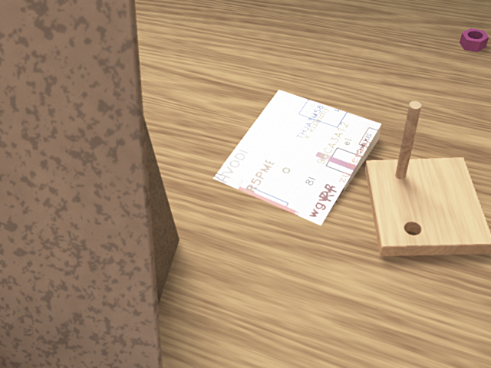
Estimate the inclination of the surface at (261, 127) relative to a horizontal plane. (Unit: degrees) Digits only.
9
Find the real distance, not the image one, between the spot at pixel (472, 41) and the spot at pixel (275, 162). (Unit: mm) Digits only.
215
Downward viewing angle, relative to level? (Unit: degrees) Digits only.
47
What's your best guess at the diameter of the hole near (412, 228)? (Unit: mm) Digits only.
10
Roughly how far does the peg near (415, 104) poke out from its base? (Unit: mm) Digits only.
59
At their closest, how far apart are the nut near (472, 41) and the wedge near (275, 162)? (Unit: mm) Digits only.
140
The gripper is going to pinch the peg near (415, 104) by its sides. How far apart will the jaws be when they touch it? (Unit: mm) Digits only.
7
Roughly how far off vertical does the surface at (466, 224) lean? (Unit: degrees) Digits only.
90
